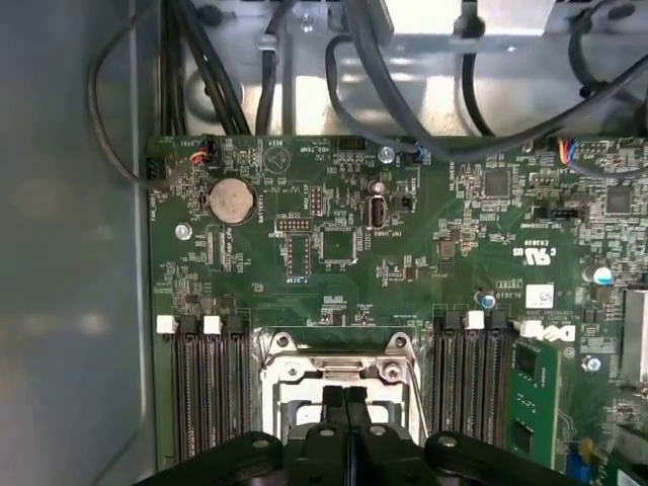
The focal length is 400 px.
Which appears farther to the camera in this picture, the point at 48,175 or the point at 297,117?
the point at 297,117

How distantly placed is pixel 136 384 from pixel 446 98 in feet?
0.65

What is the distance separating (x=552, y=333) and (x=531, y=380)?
0.109ft

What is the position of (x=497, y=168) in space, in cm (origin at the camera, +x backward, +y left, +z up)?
(-18.6, -8.2, 3.7)

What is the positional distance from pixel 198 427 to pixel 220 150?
0.435 feet

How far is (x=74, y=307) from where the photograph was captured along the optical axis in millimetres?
135

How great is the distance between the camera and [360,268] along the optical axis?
189 mm

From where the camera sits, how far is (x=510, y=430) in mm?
183

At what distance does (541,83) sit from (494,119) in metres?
0.03

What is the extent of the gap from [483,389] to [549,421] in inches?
1.29

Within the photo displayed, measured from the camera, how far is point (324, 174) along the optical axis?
0.610ft

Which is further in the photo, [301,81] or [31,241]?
[301,81]

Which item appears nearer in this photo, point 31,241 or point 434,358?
point 31,241

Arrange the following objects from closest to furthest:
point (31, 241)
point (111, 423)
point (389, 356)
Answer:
point (31, 241) → point (111, 423) → point (389, 356)

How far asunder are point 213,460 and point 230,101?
156mm

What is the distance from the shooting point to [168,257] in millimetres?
188

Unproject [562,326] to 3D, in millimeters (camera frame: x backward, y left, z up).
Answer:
(-191, -115, -38)

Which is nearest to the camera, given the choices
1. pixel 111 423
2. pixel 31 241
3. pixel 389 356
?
pixel 31 241

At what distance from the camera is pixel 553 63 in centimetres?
19.5

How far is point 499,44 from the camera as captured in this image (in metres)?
0.11

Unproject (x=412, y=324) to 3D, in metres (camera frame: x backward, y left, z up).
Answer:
(-0.190, -0.043, -0.036)

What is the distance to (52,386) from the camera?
0.12 meters

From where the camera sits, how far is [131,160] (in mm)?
174
